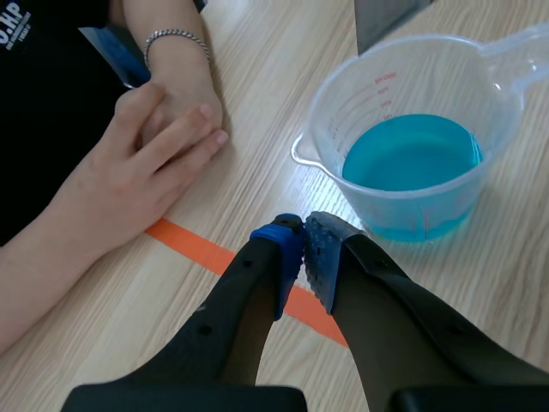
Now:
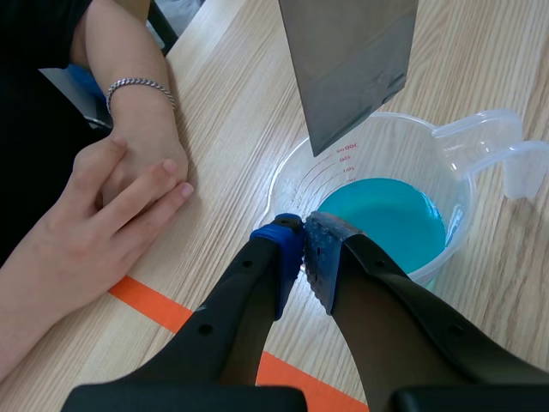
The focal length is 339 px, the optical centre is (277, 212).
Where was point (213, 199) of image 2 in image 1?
[246, 146]
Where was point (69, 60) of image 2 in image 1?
[107, 19]
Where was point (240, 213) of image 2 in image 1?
[273, 158]
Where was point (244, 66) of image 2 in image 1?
[279, 18]
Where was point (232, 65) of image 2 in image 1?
[267, 18]
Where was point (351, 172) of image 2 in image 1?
[388, 107]
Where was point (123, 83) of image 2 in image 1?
[161, 34]
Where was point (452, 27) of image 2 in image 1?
out of view
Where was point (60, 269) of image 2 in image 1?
[102, 205]
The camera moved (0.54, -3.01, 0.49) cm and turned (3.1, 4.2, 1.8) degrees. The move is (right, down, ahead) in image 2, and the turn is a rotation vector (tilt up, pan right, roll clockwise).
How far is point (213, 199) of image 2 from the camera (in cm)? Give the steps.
Match in image 1: (246, 146)
Lens distortion: small
Corrected for the turn = (246, 146) rotated by (-3.1, -4.2, -1.8) degrees = (219, 166)
Disparity in y = 166 - 199 = -33 px
Pixels from centre = 166 - 212 = -46 px
Depth = (focal length * move down - pixels from centre * move ahead) / disparity = (339 * (-3.01) - (-46) * 0.49) / (-33) = (-1020.39 - (-22.54)) / (-33) = -997.85 / (-33) = 30.2 cm
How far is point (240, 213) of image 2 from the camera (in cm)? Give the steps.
Match in image 1: (273, 158)
Lens distortion: small
Corrected for the turn = (273, 158) rotated by (-3.1, -4.2, -1.8) degrees = (247, 177)
Disparity in y = 177 - 213 = -36 px
Pixels from centre = 177 - 212 = -35 px
Depth = (focal length * move down - pixels from centre * move ahead) / disparity = (339 * (-3.01) - (-35) * 0.49) / (-36) = (-1020.39 - (-17.15)) / (-36) = -1003.24 / (-36) = 27.9 cm
